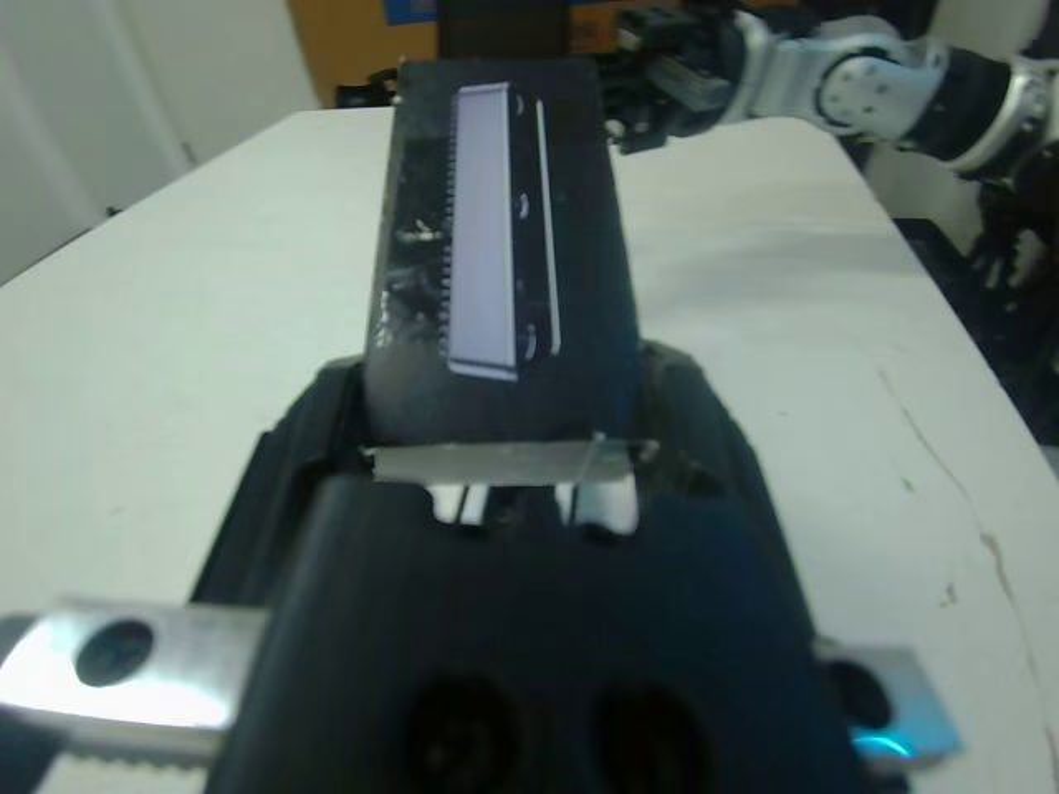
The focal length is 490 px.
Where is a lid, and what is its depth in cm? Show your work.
Location: (498, 230)
Edge pixels: (376, 271), (627, 271)
Size in pixels = 627 - 376 = 251 px
Physical size ≈ 5.2 cm
Depth = focal length × physical size / size in pixels = 490 × 5.2 / 251 = 10.2 cm
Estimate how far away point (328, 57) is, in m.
1.919
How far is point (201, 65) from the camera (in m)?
2.155
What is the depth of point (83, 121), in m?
2.172
